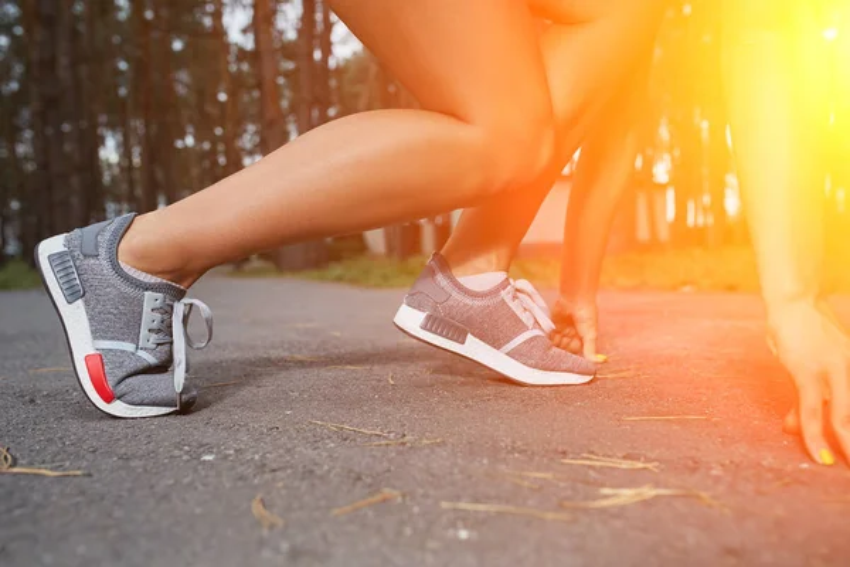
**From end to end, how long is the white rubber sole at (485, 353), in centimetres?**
25

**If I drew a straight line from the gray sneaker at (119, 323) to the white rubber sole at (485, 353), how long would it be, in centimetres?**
44

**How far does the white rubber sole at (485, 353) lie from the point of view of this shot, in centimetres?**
157

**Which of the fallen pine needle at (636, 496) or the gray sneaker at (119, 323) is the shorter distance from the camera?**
fallen pine needle

